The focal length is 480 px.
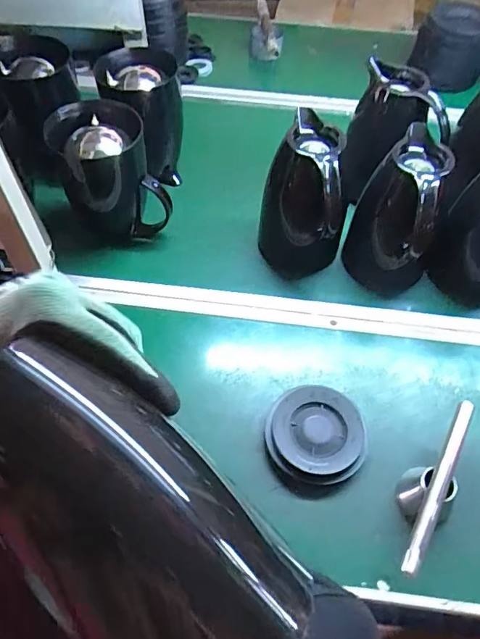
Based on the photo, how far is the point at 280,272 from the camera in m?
0.75

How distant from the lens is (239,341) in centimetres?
68.2

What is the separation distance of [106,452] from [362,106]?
70.7 centimetres

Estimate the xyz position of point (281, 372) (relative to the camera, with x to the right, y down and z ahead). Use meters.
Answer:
(0.056, 0.072, 0.648)

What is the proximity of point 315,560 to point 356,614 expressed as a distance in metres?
0.07

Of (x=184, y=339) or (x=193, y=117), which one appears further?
(x=193, y=117)

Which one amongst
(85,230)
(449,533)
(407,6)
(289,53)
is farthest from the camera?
(407,6)

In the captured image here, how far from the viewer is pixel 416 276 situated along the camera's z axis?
73.7 centimetres

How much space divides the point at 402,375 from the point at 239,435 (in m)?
0.23

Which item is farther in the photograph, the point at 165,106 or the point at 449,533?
the point at 165,106

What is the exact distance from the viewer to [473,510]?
55.9cm

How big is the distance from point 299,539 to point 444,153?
1.624 feet

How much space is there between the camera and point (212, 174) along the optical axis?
0.87 m

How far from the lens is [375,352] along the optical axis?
66.0cm

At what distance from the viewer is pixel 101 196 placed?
0.71 m

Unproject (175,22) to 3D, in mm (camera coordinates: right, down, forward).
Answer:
(-131, -608, 981)

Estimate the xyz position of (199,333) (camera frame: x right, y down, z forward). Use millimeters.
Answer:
(-59, 20, 686)

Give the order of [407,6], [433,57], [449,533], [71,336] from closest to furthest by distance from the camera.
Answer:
1. [71,336]
2. [449,533]
3. [433,57]
4. [407,6]

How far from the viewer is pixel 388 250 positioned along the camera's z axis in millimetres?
666

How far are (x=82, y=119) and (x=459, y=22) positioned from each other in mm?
743

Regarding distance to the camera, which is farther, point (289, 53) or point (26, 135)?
point (289, 53)

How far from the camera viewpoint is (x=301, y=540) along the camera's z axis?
0.53 m

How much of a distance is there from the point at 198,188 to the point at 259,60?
47.8 centimetres
